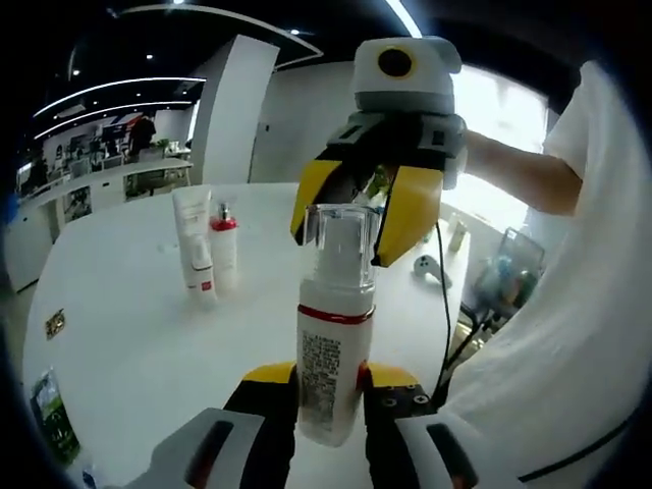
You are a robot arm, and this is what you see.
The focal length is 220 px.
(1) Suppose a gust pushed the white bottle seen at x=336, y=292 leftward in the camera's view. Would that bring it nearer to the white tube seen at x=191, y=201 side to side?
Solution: yes
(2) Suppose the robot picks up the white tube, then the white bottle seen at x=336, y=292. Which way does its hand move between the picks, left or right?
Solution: right
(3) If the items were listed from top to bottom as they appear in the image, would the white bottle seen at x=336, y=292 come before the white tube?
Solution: no
